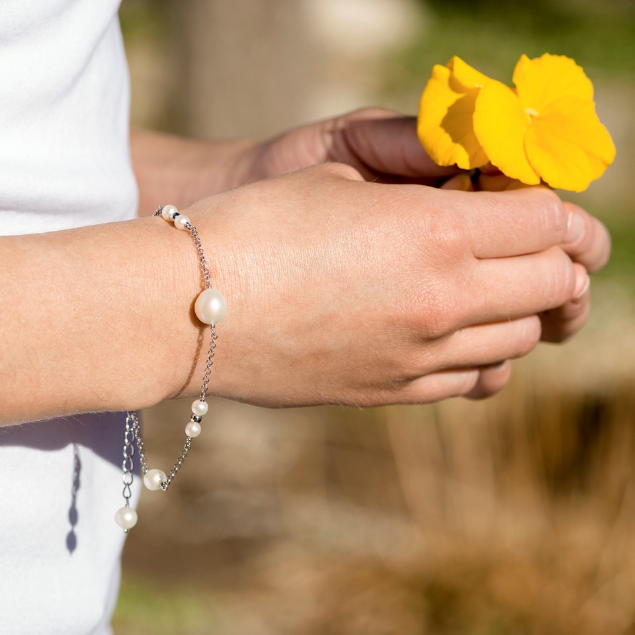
Tell me how far into the scene the bracelet at <133, 435> sits, measured from the camera. ~34.2 cm
